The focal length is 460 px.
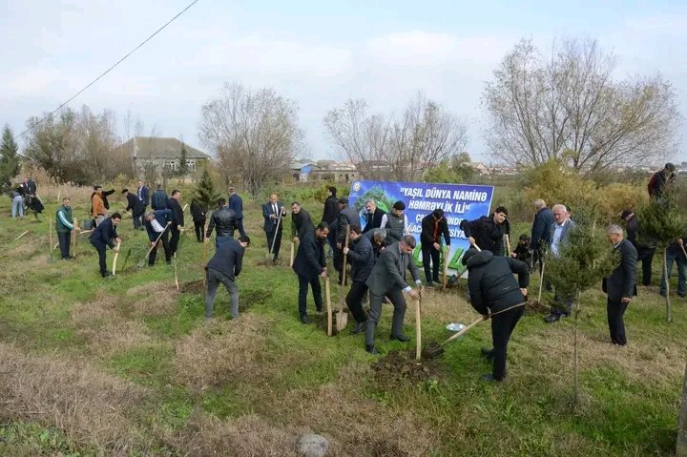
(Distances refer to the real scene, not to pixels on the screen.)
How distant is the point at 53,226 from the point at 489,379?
18.4 meters

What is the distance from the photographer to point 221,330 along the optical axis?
7195mm

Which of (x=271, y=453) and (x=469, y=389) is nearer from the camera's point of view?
(x=271, y=453)

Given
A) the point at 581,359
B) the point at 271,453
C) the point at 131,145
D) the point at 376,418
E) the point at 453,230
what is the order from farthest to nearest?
1. the point at 131,145
2. the point at 453,230
3. the point at 581,359
4. the point at 376,418
5. the point at 271,453

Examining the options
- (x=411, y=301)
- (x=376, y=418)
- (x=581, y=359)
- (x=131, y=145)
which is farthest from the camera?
(x=131, y=145)

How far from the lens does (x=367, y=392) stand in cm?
557

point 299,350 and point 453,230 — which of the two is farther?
point 453,230

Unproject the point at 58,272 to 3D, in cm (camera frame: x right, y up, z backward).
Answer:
(-704, -109, -1148)

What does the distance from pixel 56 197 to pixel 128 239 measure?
16858mm

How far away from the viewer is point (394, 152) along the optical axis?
24.6 metres

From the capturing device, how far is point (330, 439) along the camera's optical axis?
15.3 ft

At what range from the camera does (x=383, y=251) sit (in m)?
6.44

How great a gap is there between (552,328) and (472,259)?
2.74 metres

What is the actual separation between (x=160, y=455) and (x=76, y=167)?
4277cm

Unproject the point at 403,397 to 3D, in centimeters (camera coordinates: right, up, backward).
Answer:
(69, -195, -537)

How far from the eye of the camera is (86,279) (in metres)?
10.9

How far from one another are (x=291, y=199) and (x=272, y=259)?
39.0 ft

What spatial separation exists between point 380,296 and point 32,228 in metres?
17.3

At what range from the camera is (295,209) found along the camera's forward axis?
915 centimetres

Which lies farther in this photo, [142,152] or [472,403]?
[142,152]

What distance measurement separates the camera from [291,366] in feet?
20.6

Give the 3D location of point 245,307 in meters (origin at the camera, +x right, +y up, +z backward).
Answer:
(-1.79, -1.45, -8.51)

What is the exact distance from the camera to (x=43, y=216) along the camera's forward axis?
69.2 feet
